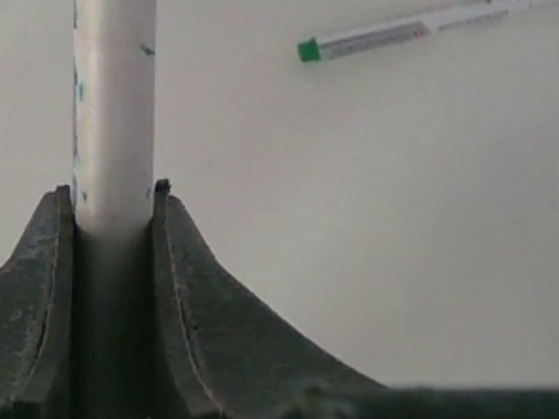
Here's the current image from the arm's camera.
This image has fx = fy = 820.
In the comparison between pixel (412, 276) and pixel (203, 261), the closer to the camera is pixel (203, 261).
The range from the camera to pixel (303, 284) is 348 mm.
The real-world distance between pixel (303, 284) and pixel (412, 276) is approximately 44 mm.
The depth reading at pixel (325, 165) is 357 mm.
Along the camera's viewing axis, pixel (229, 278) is 105 mm out.
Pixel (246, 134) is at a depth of 357 mm.
